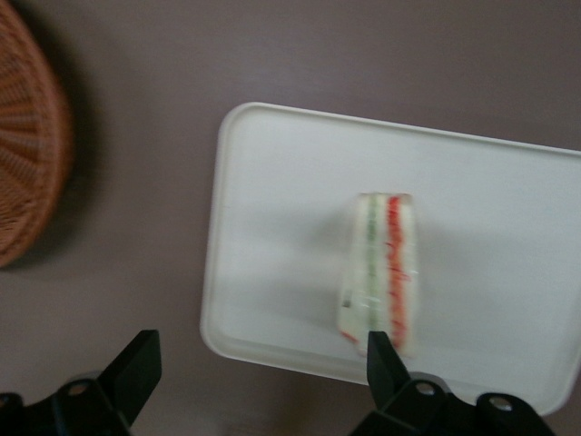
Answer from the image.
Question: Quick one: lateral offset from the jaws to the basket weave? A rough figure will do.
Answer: Best guess: 0.26 metres to the left.

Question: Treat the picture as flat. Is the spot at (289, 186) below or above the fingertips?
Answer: In the picture, the spot at (289, 186) is above the fingertips.

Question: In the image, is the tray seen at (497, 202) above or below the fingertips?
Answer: The tray seen at (497, 202) appears above the fingertips in the image.

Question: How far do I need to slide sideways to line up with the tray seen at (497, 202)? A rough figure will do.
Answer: Estimate: 0.20 metres to the right.

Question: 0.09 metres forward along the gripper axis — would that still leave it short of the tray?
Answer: yes

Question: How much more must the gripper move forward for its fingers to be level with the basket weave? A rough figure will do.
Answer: Roughly 0.21 metres.

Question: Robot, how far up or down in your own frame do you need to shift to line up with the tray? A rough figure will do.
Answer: Should be 0.04 metres up.

